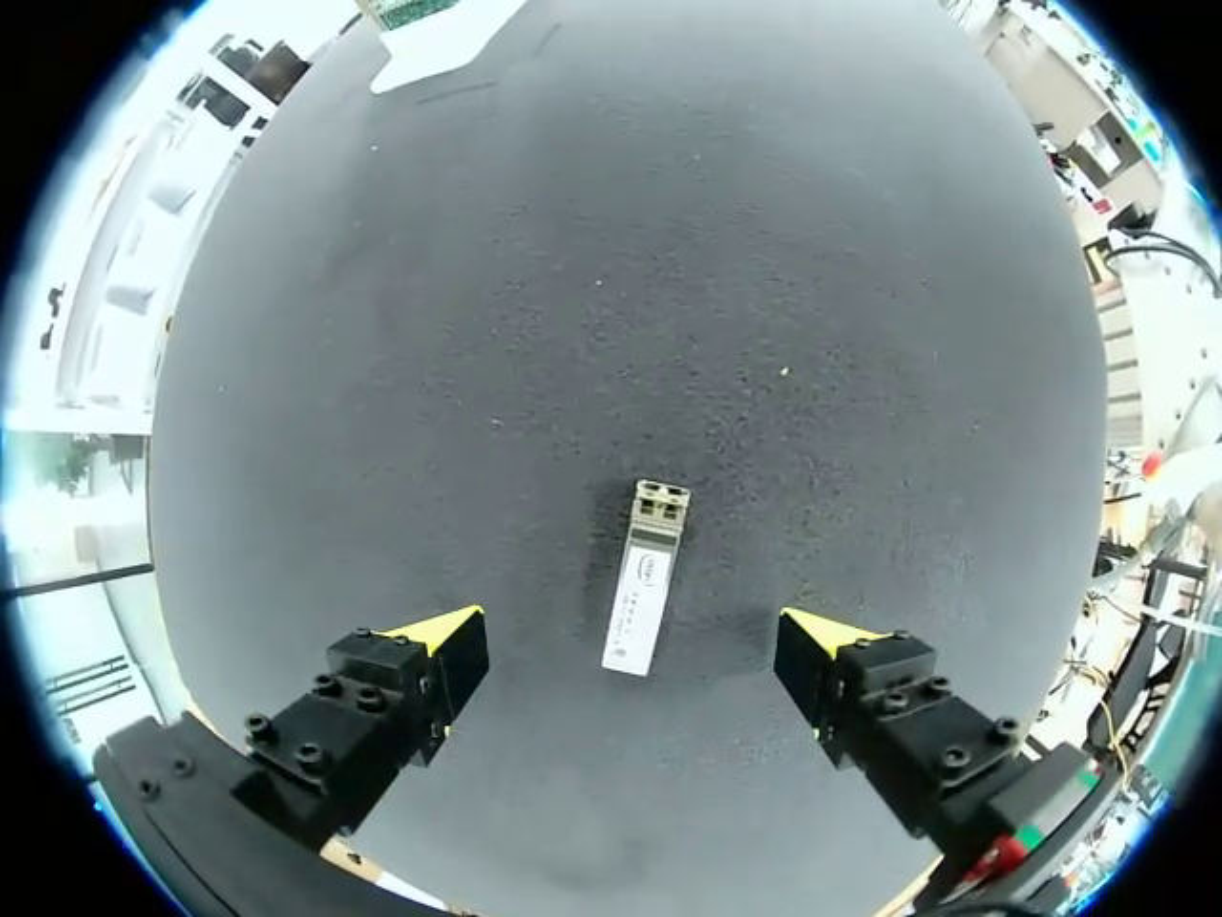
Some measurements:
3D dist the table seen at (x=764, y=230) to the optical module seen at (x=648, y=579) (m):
0.11
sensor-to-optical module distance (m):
0.11
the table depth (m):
0.11
